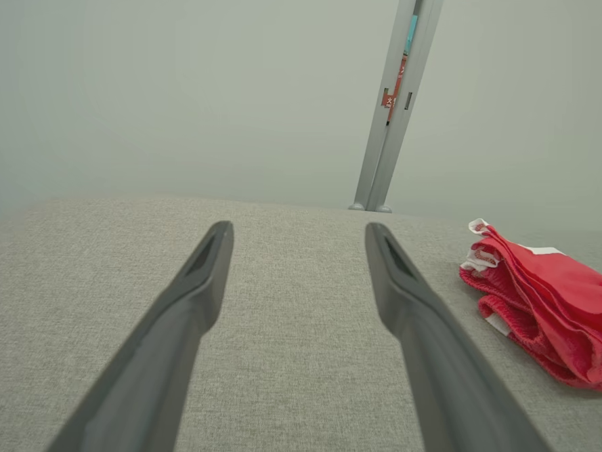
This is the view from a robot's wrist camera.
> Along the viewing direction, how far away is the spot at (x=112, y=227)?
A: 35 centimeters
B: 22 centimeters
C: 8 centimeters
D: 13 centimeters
A
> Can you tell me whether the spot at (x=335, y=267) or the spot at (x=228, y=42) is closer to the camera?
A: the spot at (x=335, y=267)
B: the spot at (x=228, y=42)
A
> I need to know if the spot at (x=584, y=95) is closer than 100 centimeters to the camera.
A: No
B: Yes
B
